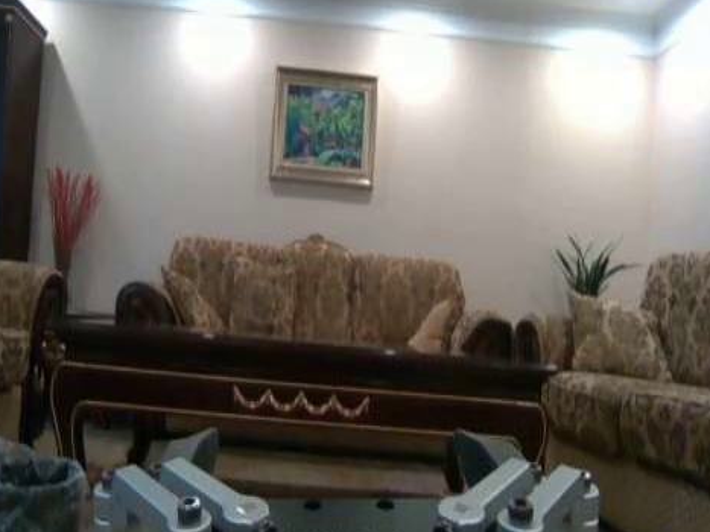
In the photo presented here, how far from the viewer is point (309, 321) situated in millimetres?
3328

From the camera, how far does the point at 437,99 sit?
12.858ft

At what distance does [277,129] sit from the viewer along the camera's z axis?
3.75 m

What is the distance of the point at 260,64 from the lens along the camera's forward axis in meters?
3.78

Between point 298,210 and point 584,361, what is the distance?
2.12 metres

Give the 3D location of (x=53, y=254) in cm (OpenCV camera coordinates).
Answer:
(-214.2, -6.3, 330.8)

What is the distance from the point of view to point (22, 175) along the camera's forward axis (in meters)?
3.38

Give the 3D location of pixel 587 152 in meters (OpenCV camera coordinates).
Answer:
(1.804, -0.663, 4.023)

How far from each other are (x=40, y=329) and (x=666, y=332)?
9.837ft

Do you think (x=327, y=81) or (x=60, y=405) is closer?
(x=60, y=405)

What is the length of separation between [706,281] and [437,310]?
135.3 cm

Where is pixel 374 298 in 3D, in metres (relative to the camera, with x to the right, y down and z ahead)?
(0.126, 0.167, 3.404)

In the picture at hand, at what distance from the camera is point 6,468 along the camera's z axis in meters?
1.09

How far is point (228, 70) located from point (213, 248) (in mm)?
1115

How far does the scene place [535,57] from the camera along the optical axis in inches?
159.03

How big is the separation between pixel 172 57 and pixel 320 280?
5.769 ft

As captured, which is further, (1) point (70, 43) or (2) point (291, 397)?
(1) point (70, 43)

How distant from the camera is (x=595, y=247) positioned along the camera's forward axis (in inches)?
156.19

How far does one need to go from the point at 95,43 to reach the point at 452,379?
343.5cm

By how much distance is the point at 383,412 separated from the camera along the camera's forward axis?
164.7cm

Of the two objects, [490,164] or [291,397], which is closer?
[291,397]
